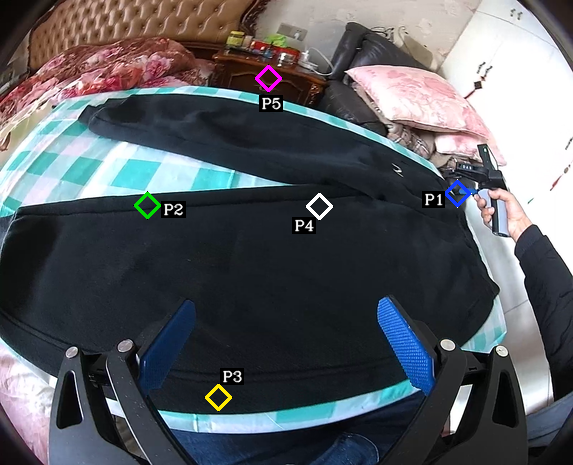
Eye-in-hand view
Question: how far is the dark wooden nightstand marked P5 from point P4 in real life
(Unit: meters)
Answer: 0.94

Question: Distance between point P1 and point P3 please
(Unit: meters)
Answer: 1.27

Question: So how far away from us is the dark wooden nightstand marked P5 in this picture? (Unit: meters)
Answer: 0.86

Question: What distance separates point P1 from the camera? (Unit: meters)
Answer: 0.89

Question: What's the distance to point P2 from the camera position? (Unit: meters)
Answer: 0.20

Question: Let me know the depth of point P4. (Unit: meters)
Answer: 0.27

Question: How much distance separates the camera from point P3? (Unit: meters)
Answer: 0.13

